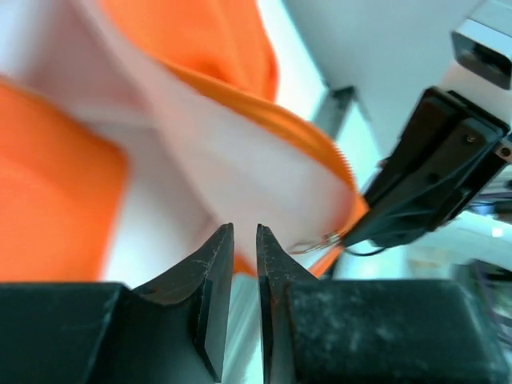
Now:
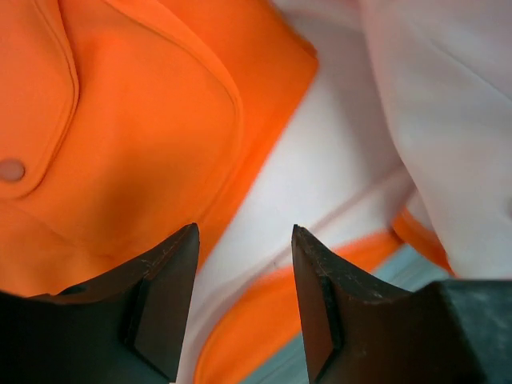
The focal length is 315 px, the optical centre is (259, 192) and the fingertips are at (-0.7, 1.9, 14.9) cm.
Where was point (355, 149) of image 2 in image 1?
[175, 218]
